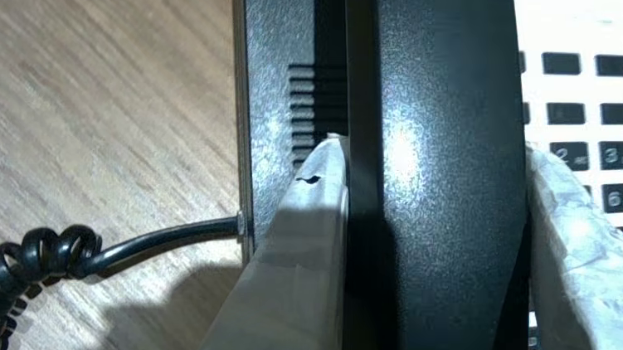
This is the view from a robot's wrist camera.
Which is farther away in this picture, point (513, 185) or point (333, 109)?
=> Point (333, 109)
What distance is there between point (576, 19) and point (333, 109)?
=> Roughly 9.6 centimetres
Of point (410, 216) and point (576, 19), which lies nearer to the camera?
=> Point (410, 216)
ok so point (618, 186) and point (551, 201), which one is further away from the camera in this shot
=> Point (618, 186)
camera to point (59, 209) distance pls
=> Roughly 19.0 centimetres
